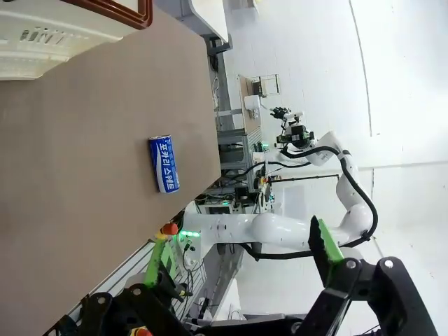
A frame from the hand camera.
Judging from the image, how far is the basket @ (57, 31) from the can @ (164, 164)?
~42 cm
the can how wide
~5 cm
How much distance separates the camera from the basket?
~16 cm
What's the real length of the can, longest dimension?
~13 cm
